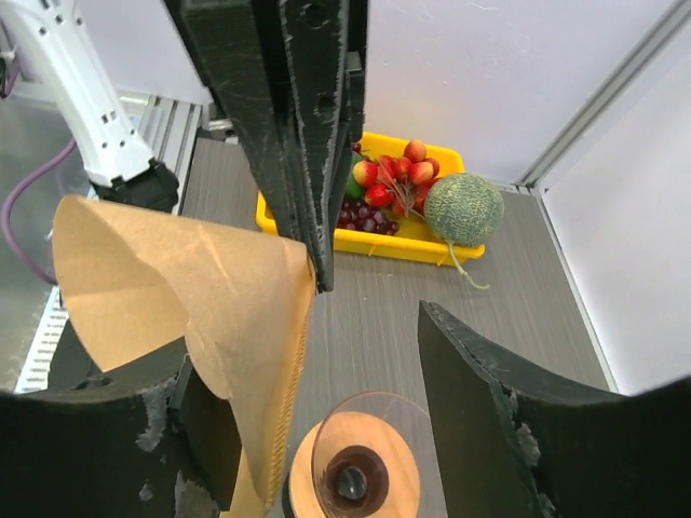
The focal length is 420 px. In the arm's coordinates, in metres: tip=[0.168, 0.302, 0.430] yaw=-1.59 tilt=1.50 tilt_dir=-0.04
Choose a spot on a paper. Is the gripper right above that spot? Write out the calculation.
Paper: pixel (224, 307)
Where the gripper would land: (236, 481)
Gap right in the image ≈ -0.039 m
Gap up in the image ≈ -0.025 m (measured in the arm's xy plane; from this camera angle, the point appears above the landing spot)
Image right, in the arm's axes = (cos(yaw), sin(yaw)) = (cos(-1.59), sin(-1.59)) = (-0.019, -1.000)
Image up, in the arm's axes = (-sin(yaw), cos(yaw)) = (1.000, -0.019)
Move = gap right × image right + gap up × image up = -0.039 × (-0.019, -1.000) + (-0.025) × (1.000, -0.019) = (-0.024, 0.039) m
Target = tip + move = (0.168, 0.302) + (-0.024, 0.039) = (0.144, 0.341) m
Length of the move = √((-0.024)² + 0.039²) = 0.046 m
Lined up (within 0.02 m)? 0.046 ≥ 0.02, so no
